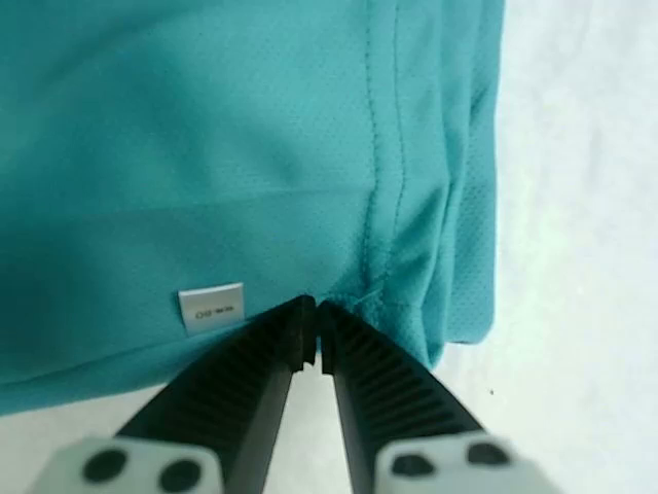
What depth would a depth sensor at the camera report for the teal shirt at 227,154? Report lengths in centimetres. Digits only.
11.1

The small white label at 213,307 is how far from the camera? Report lengths in centimetres. Digits only.
12.3

How far away does point 434,358 sit from the point where this was shot? Report lengths in centimetres. Digits only.
12.6

If you stretched a string from the small white label at 213,307 straight to the teal shirt at 227,154, how long would it be? Report lengths in centimetres. Digits only.
4.1

What is the distance between the camera and point 306,263? Report lengths in centimetres. Digits only.
12.1

Using depth, how far is point 97,219 from point 501,356? Report lengths in centimetres. Digits only.
11.3

